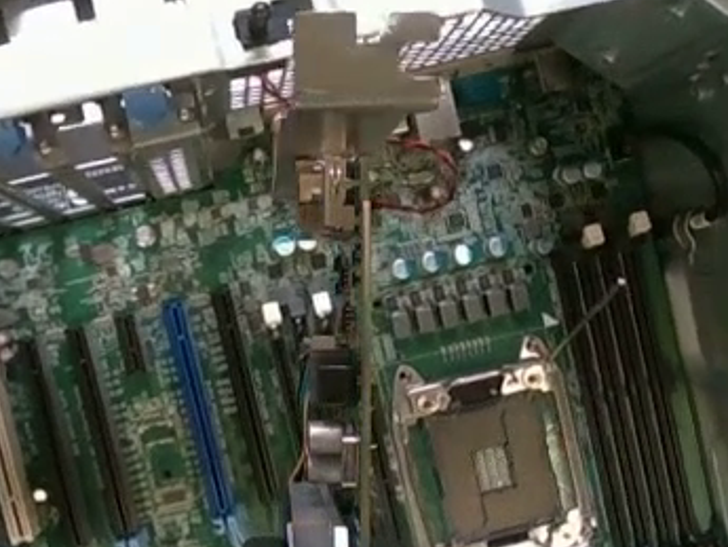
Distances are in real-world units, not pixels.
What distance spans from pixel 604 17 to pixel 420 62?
2.58 inches

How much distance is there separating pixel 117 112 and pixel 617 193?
0.225m

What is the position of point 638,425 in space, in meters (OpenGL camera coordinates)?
(0.116, -0.066, -0.367)

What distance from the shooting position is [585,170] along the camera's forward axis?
1.196 feet

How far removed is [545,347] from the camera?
1.192 feet

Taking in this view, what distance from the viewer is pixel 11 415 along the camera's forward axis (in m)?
0.326

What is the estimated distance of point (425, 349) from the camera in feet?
1.166

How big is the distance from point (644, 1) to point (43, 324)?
24.7 cm

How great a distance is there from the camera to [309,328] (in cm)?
34.1

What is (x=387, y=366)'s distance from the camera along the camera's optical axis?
1.156 ft

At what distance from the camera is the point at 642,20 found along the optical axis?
0.268 m

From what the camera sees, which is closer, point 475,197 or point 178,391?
point 178,391

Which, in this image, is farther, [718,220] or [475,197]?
[475,197]

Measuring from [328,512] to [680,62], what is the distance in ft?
0.692

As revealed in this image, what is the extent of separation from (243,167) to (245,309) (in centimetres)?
5.9

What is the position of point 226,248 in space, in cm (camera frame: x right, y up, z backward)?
(-5.8, 1.0, -34.5)

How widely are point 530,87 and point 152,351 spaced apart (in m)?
0.193

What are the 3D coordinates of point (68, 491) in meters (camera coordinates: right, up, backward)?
(-0.120, -0.088, -0.320)

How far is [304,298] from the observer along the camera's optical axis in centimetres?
34.6

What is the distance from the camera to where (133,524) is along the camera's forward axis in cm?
32.6
